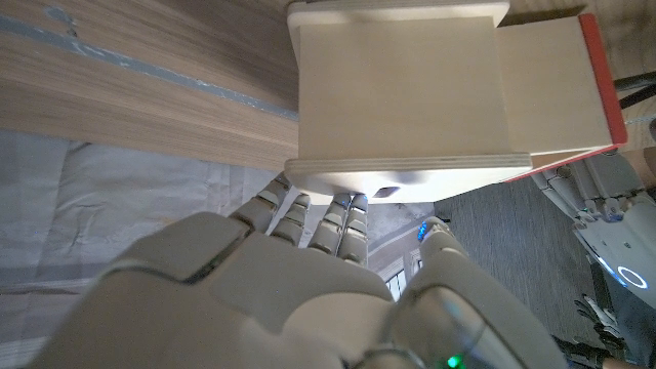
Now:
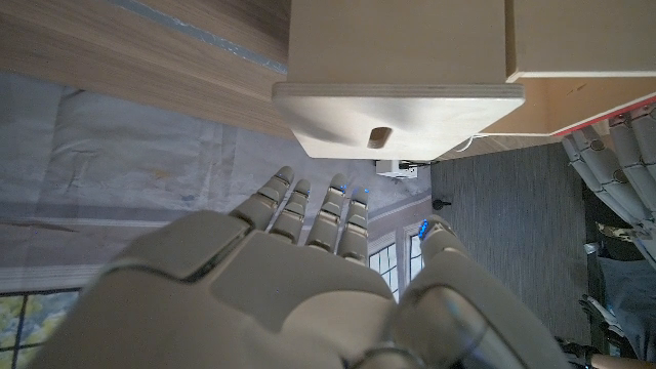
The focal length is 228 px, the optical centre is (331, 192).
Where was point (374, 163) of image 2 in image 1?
hidden
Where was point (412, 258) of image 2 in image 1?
hidden
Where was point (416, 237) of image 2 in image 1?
hidden
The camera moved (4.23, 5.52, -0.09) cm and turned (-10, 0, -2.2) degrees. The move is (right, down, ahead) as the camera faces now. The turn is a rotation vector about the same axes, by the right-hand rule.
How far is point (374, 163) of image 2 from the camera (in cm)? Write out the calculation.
In image 1: hidden, so can't triangulate
Estimated depth ≈ 79.2 cm
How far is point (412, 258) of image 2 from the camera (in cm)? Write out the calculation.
In image 1: hidden, so can't triangulate
Estimated depth ≈ 87.1 cm
